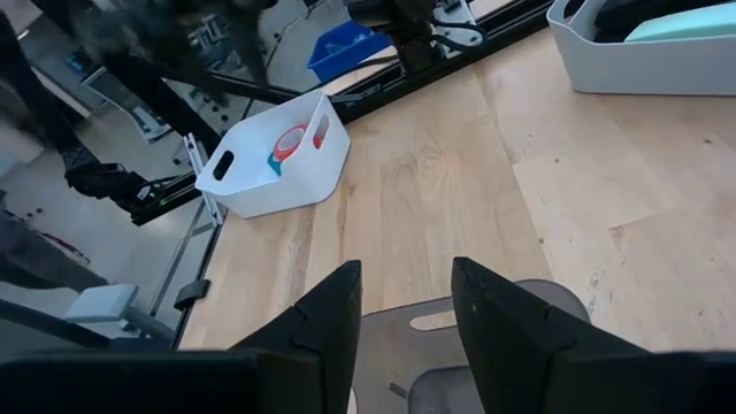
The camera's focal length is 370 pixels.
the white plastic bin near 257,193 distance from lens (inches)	19.0
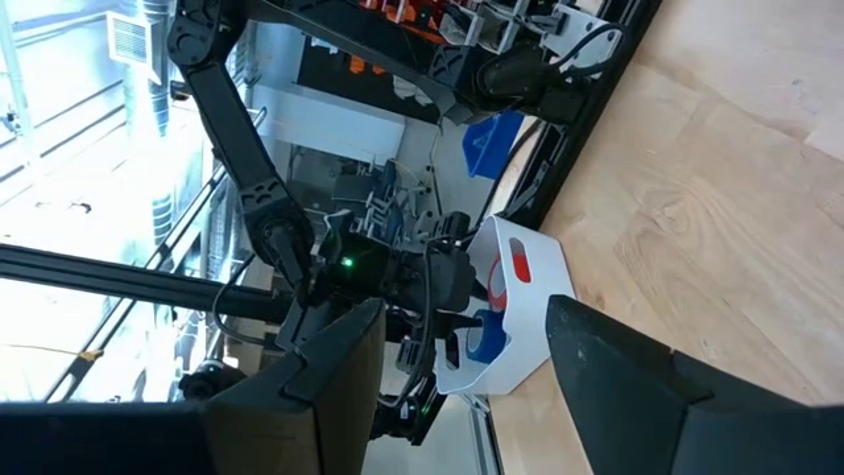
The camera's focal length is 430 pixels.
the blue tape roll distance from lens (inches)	20.1
